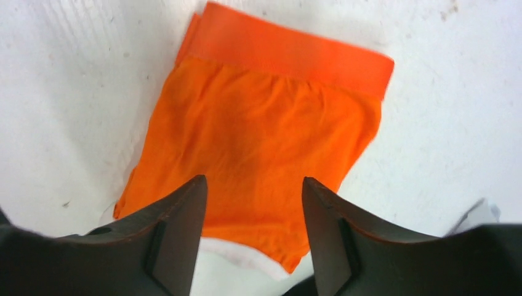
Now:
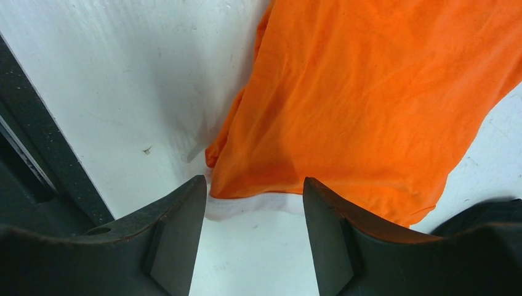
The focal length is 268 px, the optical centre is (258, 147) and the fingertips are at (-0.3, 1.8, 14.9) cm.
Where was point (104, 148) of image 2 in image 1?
[28, 203]
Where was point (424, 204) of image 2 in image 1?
[303, 243]
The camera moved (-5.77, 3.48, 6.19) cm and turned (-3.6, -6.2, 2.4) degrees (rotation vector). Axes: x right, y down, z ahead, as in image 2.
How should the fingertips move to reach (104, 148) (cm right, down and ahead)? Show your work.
Same point in image 1: (28, 203)
Lens distortion: small
With the camera's turn undone = (28, 203) rotated by (3.6, 6.2, -2.4) degrees = (78, 190)
Disparity in y = 190 - 148 = 42 px
Pixels from centre = 190 - 147 = 43 px
Depth = (focal length * move down - pixels from centre * move ahead) / disparity = (268 * 3.48 - 43 * 6.19) / 42 = (932.64 - 266.17) / 42 = 666.47 / 42 = 15.9 cm
Right of the camera: about -9.3 cm
Down from the camera: about 0.0 cm
Offset = (right, down, depth) - fingertips = (-9.3, 0.0, 15.9) - (-0.3, 1.8, 14.9) = (-9.0, -1.8, 1.0) cm
If I closed now, would that point be between the fingertips? no
